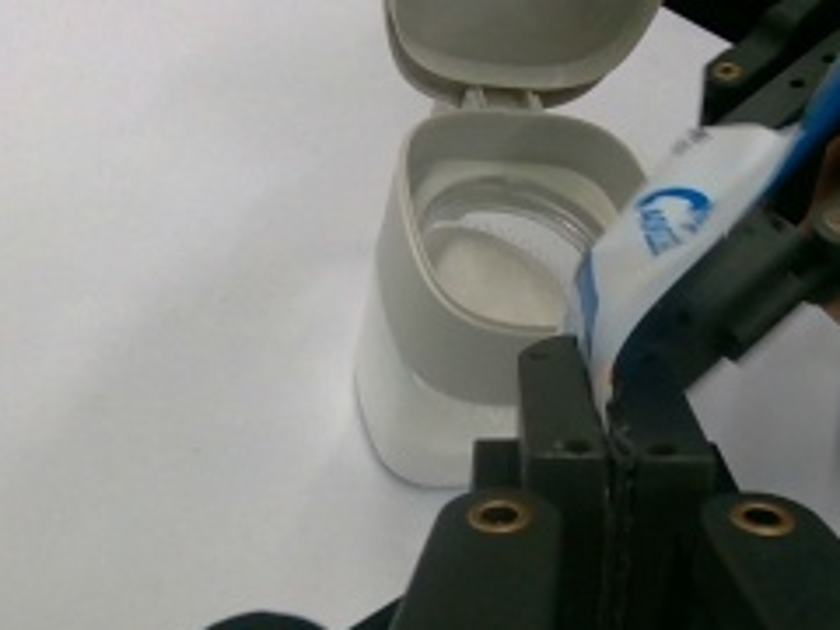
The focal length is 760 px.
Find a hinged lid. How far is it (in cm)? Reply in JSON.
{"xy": [544, 47], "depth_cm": 21.8}
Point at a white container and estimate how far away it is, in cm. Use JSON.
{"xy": [516, 180], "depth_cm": 23.3}
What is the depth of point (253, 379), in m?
0.267
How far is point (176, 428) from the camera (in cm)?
25.1
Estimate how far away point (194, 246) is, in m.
0.285
